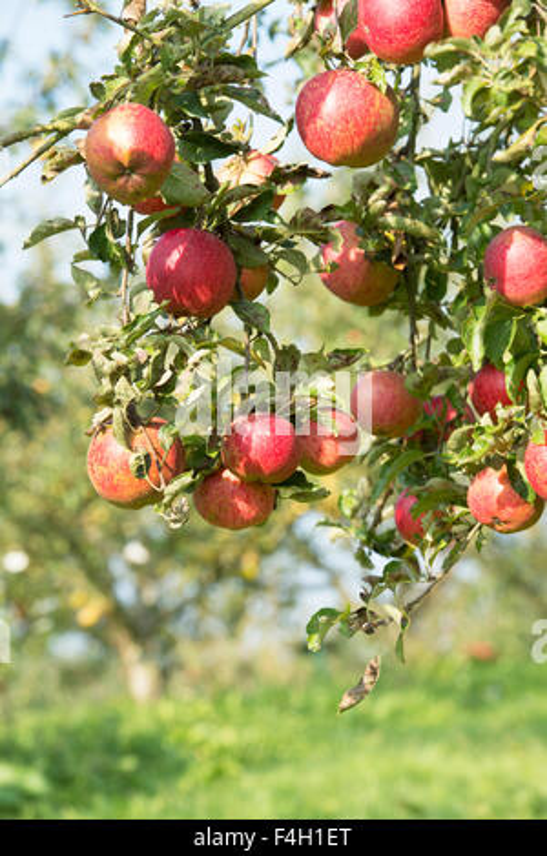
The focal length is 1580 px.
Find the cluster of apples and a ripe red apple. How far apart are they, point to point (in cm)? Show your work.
Cluster of apples: pixel (237, 470), depth ≈ 126.0 cm
Ripe red apple: pixel (130, 152), depth ≈ 115.0 cm
Offset across the image ≈ 24.7 cm
Depth offset = 126.0 - 115.0 = 11.0 cm
Straight-line distance = √(offset across the image² + depth offset²) = √(24.7² + 11.0²) = 27.0 cm
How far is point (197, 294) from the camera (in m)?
1.23
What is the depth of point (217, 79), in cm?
123.9
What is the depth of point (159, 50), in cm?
121.8
